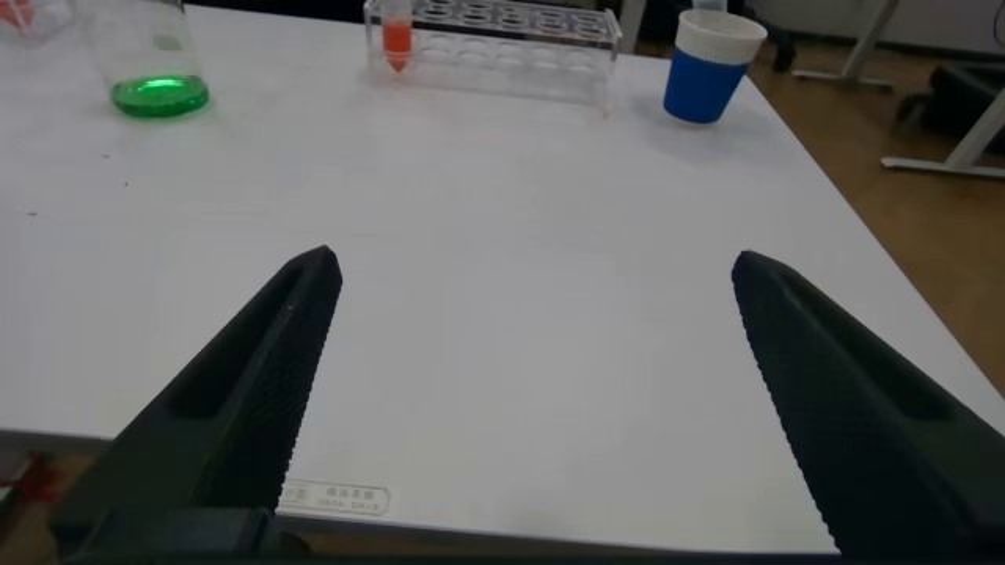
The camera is 221 millimeters above the tabletop.
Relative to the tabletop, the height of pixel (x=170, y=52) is 48 millimeters.
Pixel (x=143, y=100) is 17 millimeters above the tabletop.
